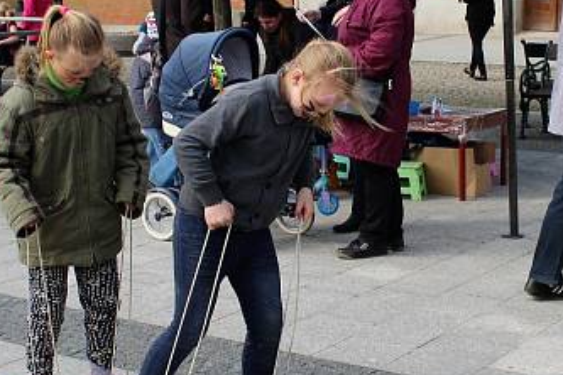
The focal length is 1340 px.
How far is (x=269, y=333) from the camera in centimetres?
483

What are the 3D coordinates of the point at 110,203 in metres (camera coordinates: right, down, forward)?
(-0.64, 0.06, 5.06)

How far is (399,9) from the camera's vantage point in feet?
25.8

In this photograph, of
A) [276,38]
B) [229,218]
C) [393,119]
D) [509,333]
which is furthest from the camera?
[276,38]

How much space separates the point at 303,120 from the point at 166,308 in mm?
2603

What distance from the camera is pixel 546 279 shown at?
6.91 m

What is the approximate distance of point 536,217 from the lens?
9101 millimetres

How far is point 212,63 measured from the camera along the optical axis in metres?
7.59

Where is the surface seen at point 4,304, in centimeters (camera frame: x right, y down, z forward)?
(-145, 61, 701)

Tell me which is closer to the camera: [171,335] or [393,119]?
[171,335]

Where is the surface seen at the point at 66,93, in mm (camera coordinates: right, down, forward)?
(-785, -343, 4908)

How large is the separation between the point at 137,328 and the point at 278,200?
6.99ft

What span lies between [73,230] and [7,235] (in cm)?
383

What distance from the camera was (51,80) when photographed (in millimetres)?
4885

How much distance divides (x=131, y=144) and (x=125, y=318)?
1.87 metres

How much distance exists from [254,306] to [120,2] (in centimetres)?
2840

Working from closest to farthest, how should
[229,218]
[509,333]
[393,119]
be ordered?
[229,218], [509,333], [393,119]

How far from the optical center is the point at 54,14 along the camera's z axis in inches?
194

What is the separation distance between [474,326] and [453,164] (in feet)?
11.0

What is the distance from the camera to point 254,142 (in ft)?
15.0

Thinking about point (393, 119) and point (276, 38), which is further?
point (276, 38)

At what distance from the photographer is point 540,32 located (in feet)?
90.3
